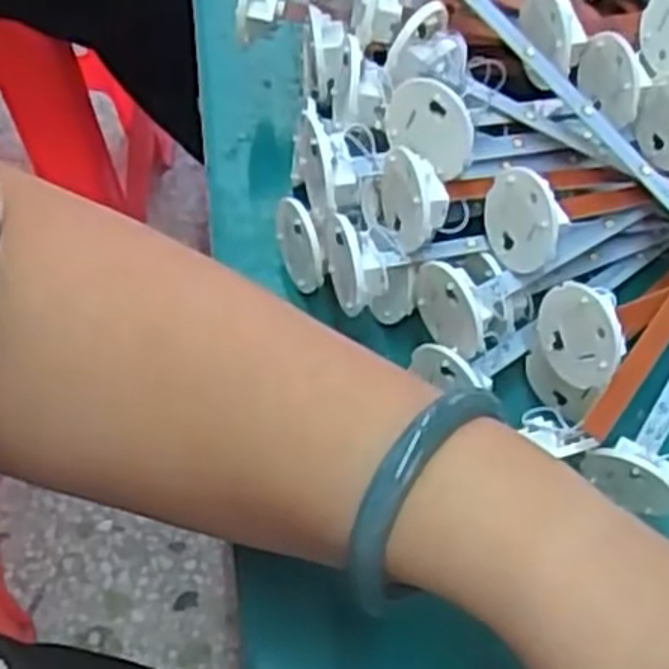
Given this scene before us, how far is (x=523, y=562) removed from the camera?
240 mm

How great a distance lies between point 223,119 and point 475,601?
31.1cm

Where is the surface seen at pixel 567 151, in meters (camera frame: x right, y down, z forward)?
(0.099, -0.077, 0.417)

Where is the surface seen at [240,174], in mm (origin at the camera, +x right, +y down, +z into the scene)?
(-43, -74, 475)

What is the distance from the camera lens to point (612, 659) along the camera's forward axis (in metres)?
0.228

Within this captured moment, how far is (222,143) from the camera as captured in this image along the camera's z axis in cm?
47.9

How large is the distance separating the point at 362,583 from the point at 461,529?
0.034 m

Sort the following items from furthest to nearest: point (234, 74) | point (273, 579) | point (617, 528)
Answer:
1. point (234, 74)
2. point (273, 579)
3. point (617, 528)

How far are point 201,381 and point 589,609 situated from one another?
0.399ft

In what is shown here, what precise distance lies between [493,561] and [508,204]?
6.97 inches

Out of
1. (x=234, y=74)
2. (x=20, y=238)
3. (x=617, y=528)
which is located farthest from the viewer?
(x=234, y=74)

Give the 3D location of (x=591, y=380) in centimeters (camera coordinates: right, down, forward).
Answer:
(9.4, 1.7, 35.0)

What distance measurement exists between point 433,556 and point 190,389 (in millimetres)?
82

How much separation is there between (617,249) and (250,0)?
19.3 centimetres

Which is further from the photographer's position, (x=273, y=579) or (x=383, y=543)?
(x=273, y=579)

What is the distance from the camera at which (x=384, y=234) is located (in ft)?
1.300

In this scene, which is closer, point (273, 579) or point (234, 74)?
point (273, 579)

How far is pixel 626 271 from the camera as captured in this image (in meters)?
0.427

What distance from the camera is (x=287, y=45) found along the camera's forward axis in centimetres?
49.9

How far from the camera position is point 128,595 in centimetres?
111.0

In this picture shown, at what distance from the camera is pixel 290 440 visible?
26.9cm

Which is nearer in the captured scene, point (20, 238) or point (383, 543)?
point (383, 543)

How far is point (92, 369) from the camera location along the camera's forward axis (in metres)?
0.279
